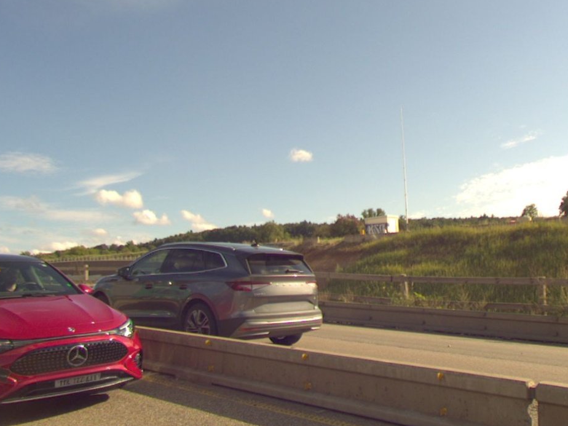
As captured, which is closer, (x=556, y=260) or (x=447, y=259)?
(x=556, y=260)

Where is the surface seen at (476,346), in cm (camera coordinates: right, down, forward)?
(331, 223, 1021)

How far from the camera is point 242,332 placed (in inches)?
316

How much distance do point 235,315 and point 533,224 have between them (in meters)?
49.0

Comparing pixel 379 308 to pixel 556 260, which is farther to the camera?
pixel 556 260

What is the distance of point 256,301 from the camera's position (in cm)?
773

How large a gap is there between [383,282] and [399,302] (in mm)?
560

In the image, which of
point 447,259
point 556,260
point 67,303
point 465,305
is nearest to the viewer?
point 67,303

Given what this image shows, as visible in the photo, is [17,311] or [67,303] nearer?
[17,311]

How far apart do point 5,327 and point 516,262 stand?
153 ft

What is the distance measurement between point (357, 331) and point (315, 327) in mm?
562

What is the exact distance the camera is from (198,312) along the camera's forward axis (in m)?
8.70

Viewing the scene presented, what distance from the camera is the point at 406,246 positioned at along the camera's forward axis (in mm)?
61353

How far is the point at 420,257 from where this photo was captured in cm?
5699

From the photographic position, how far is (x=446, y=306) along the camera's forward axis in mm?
13503

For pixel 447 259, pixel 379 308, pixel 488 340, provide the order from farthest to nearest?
pixel 447 259
pixel 488 340
pixel 379 308

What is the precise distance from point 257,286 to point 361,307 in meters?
1.40

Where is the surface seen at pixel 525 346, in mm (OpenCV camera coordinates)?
(4229, 2264, 10287)

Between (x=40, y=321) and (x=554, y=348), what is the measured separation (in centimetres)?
816

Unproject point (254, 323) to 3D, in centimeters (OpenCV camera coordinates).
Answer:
(-37, 137, 786)

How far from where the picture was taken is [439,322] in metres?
12.9

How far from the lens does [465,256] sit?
52028 millimetres

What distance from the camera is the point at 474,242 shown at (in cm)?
5423
